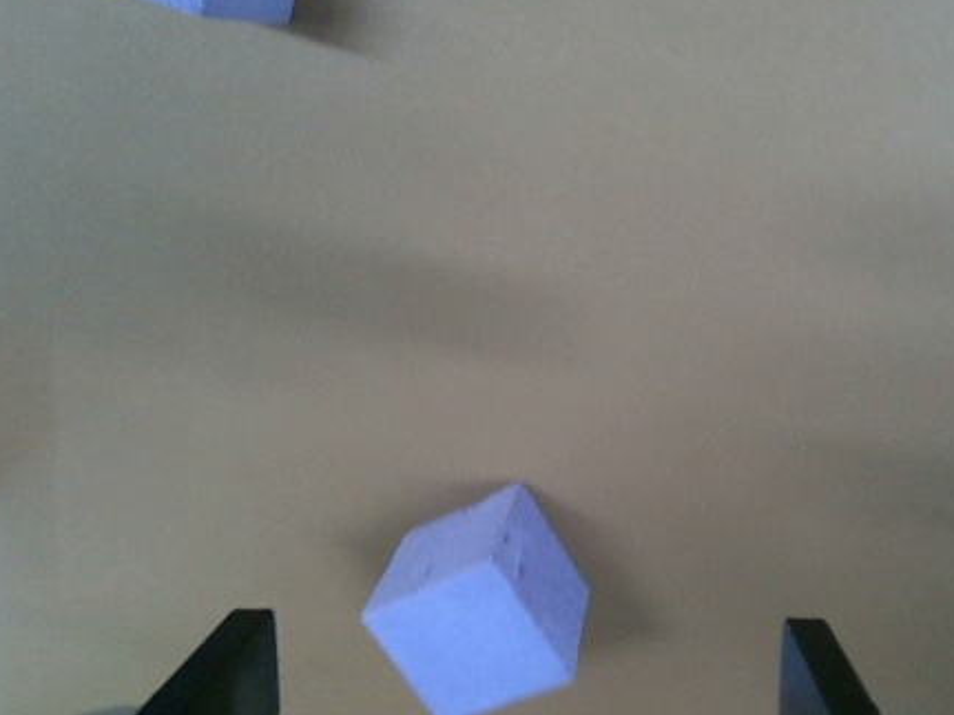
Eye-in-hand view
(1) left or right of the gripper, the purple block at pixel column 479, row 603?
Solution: Left, I think.
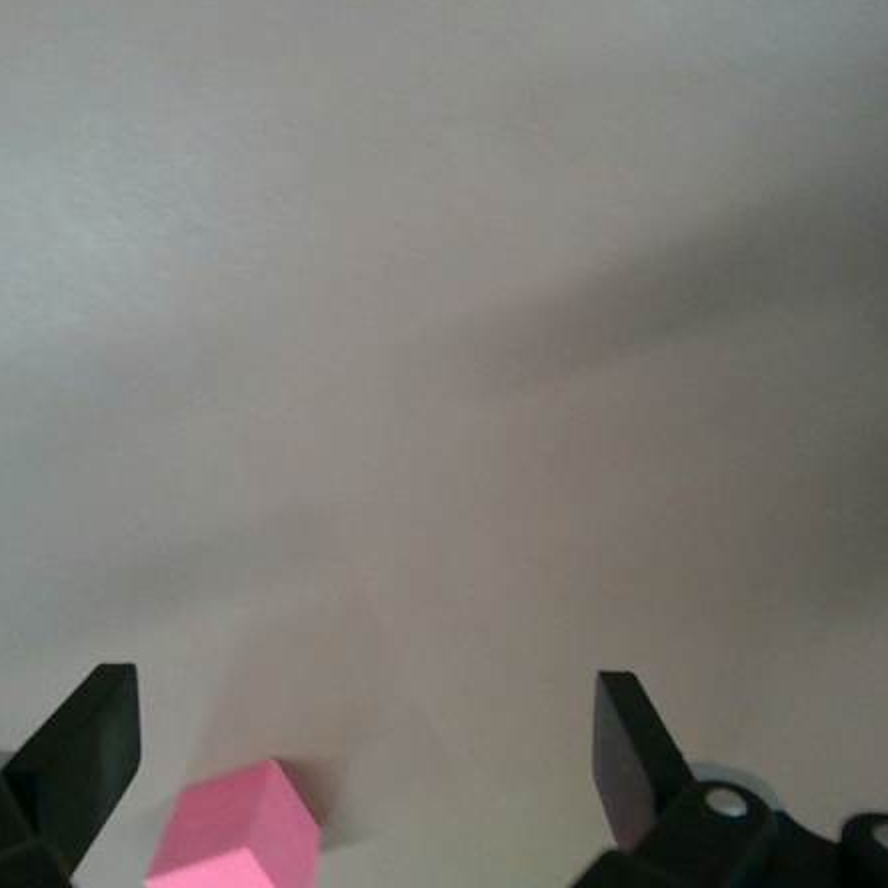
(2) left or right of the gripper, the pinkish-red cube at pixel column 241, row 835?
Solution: Left, I think.
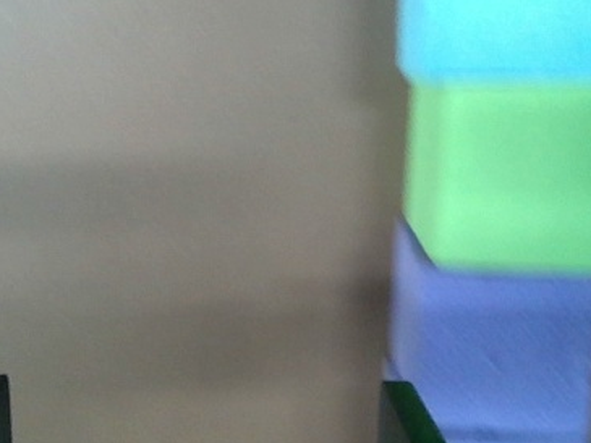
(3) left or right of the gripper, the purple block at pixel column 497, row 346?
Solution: Right, I think.
